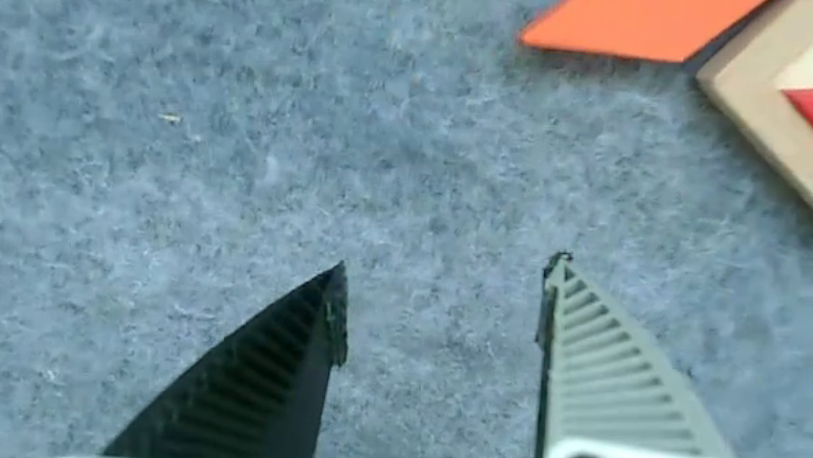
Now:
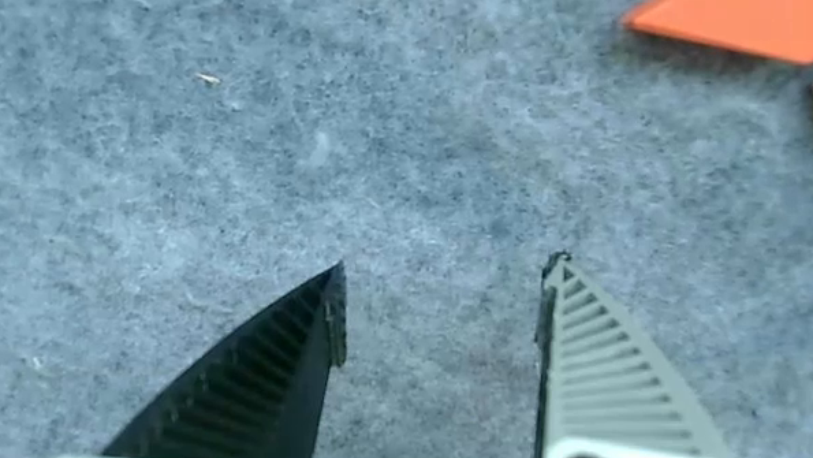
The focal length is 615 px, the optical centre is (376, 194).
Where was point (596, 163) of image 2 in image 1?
[516, 161]
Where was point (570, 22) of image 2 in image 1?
[475, 41]
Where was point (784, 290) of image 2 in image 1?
[701, 259]
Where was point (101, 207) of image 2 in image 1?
[92, 235]
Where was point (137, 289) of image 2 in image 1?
[131, 304]
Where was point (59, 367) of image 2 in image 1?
[70, 377]
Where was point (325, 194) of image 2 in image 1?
[282, 208]
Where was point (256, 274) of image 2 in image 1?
[232, 282]
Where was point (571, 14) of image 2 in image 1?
[475, 34]
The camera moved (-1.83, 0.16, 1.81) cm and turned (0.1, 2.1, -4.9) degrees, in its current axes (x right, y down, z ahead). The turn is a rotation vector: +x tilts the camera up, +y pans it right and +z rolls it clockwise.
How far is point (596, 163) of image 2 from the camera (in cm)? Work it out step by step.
Match in image 1: (516, 161)
Lens distortion: small
Without the rotation = (516, 161) rotated by (-0.1, -2.1, 4.9) degrees = (495, 173)
Shift in x = 495 - 596 = -101 px
Pixels from centre = 495 - 376 = 119 px
Depth = (focal length * move right - pixels from centre * move ahead) / shift = (615 * (-1.83) - 119 * 1.81) / (-101) = (-1125.45 - 215.39) / (-101) = -1340.84 / (-101) = 13.3 cm
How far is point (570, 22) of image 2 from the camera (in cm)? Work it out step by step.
Match in image 1: (475, 41)
Lens distortion: small
Without the rotation = (475, 41) rotated by (-0.1, -2.1, 4.9) degrees = (465, 51)
Shift in x = 465 - 570 = -105 px
Pixels from centre = 465 - 376 = 89 px
Depth = (focal length * move right - pixels from centre * move ahead) / shift = (615 * (-1.83) - 89 * 1.81) / (-105) = (-1125.45 - 161.09) / (-105) = -1286.54 / (-105) = 12.3 cm
